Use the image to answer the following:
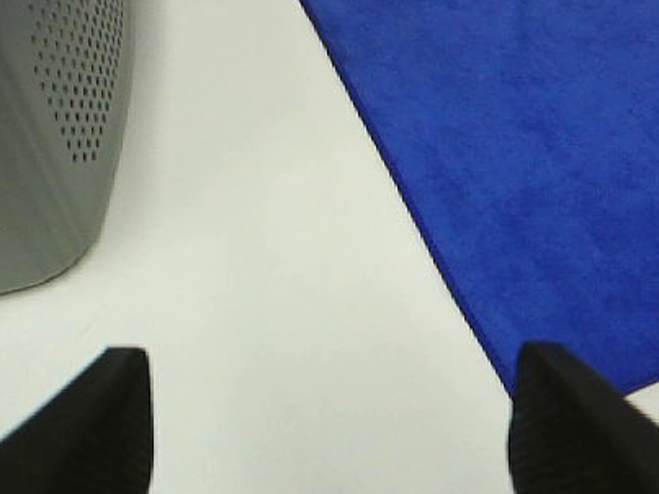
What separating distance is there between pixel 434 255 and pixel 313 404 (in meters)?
0.108

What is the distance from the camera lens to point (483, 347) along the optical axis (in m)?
0.410

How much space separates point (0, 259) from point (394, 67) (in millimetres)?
275

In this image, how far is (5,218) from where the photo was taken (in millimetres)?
411

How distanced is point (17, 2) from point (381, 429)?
0.860 feet

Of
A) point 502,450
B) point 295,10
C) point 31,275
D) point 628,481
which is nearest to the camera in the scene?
point 628,481

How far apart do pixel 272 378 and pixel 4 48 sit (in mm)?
201

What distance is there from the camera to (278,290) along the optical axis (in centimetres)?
44.2

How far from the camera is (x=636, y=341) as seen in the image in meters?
0.404

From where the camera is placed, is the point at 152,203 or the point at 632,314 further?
the point at 152,203

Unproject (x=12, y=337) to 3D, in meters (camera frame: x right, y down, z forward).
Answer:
(-0.171, 0.048, 0.441)

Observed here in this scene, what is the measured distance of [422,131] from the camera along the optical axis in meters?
0.502

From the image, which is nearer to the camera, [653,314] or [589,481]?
[589,481]

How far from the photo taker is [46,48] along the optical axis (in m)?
0.401

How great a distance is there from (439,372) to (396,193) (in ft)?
0.386

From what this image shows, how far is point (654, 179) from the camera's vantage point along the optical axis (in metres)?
0.462

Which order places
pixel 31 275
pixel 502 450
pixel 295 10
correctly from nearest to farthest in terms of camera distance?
pixel 502 450, pixel 31 275, pixel 295 10

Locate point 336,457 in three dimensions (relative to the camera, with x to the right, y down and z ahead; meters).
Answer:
(0.003, 0.097, 0.384)

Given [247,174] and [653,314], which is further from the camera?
[247,174]

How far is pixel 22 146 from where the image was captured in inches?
15.27

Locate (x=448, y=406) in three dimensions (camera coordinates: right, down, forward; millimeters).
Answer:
(57, 76, 393)

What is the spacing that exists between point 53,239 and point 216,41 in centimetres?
21.3

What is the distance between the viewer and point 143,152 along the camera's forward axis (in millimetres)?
516
